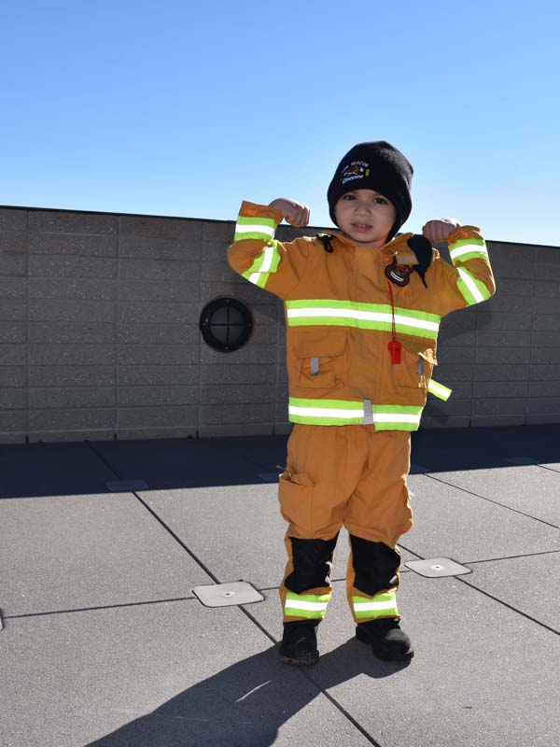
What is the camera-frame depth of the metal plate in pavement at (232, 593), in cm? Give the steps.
Edge pixels: (196, 598), (258, 591)
Actual span parallel to the image plane ~ 25.4 cm
Span in the image = sqrt((258 - 196)**2 + (598 - 591)**2) = 62 px
Focal length ~ 840 px
Distance from the camera = focal length * actual span / span in the image = 840 * 25.4 / 62 = 344.1 cm
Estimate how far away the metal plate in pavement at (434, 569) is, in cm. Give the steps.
Edge pixels: (405, 564), (471, 570)
Actual span parallel to the image plane ~ 30.5 cm
Span in the image = sqrt((471 - 405)**2 + (570 - 564)**2) = 66 px
Distance from the camera = focal length * actual span / span in the image = 840 * 30.5 / 66 = 388.2 cm
